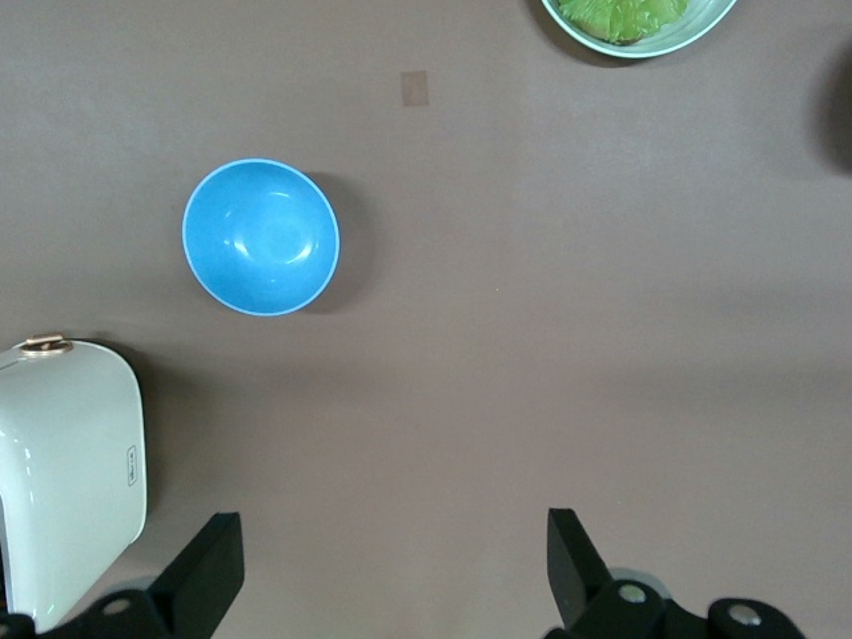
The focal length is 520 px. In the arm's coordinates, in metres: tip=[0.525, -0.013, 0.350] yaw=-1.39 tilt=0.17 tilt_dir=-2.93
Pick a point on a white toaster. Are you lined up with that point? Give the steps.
White toaster: at (72, 445)
Going straight down, the gripper lands at: (417, 296)
Error right in the picture: about -0.286 m
Error up in the picture: about -0.095 m
Picture right, in the arm's axes = (cos(yaw), sin(yaw)) = (cos(-1.39), sin(-1.39)) = (0.180, -0.984)
Picture up, in the arm's axes = (-sin(yaw), cos(yaw)) = (0.984, 0.180)
Move = error right * picture right + error up * picture up = -0.286 * (0.180, -0.984) + (-0.095) * (0.984, 0.180) = (-0.145, 0.264) m
Target = tip + move = (0.525, -0.013) + (-0.145, 0.264) = (0.380, 0.251) m
Length of the move = sqrt((-0.145)^2 + 0.264^2) = 0.301 m
Lined up (within 0.02 m)? 0.301 >= 0.02, so no
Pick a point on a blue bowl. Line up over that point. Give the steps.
Blue bowl: at (261, 236)
Going straight down, the gripper lands at: (417, 296)
Error right in the picture: about -0.146 m
Error up in the picture: about 0.063 m
Picture right, in the arm's axes = (cos(yaw), sin(yaw)) = (cos(-1.39), sin(-1.39)) = (0.180, -0.984)
Picture up, in the arm's axes = (-sin(yaw), cos(yaw)) = (0.984, 0.180)
Move = error right * picture right + error up * picture up = -0.146 * (0.180, -0.984) + 0.063 * (0.984, 0.180) = (0.036, 0.155) m
Target = tip + move = (0.525, -0.013) + (0.036, 0.155) = (0.561, 0.142) m
Length of the move = sqrt(0.036^2 + 0.155^2) = 0.159 m
Lined up before moving (within 0.02 m)? 0.159 >= 0.02, so no
